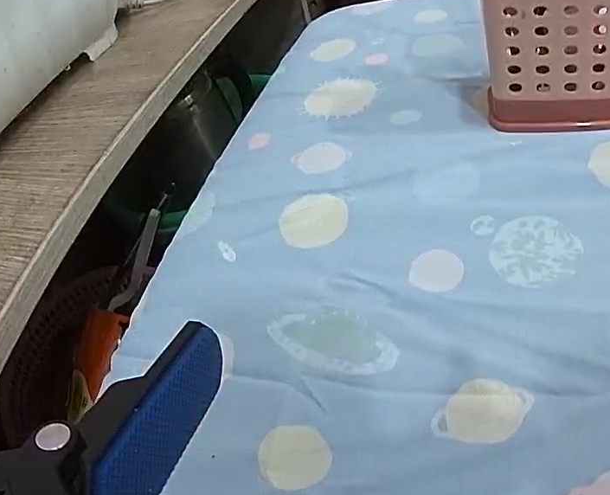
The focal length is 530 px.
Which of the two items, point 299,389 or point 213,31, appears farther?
point 213,31

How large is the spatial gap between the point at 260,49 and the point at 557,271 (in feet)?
2.231

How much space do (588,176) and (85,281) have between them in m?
0.585

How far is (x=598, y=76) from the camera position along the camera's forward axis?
0.950ft

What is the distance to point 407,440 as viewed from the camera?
22.5 cm

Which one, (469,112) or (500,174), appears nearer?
(500,174)

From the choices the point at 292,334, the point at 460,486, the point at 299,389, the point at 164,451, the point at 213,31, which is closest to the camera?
the point at 164,451

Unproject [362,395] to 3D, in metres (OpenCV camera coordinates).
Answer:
(0.025, 0.071, 0.247)

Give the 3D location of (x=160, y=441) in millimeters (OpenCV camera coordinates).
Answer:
(-28, 37, 94)

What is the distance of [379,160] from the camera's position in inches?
14.07

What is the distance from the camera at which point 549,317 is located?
241 millimetres

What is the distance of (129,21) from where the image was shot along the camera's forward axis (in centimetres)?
53.1

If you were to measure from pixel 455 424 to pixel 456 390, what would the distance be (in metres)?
0.017

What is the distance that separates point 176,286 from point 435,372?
0.173 m

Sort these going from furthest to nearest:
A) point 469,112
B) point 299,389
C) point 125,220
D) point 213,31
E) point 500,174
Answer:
1. point 125,220
2. point 213,31
3. point 469,112
4. point 500,174
5. point 299,389

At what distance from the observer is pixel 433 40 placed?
45.5 cm

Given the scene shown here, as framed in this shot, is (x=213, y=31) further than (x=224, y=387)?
Yes

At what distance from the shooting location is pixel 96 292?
0.642 meters

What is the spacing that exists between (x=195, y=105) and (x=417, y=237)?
439 mm

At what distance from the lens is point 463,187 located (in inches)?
12.48

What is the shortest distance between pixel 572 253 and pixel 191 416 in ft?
0.748

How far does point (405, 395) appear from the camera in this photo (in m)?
0.241

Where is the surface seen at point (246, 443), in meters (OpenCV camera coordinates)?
(-0.032, 0.096, 0.249)
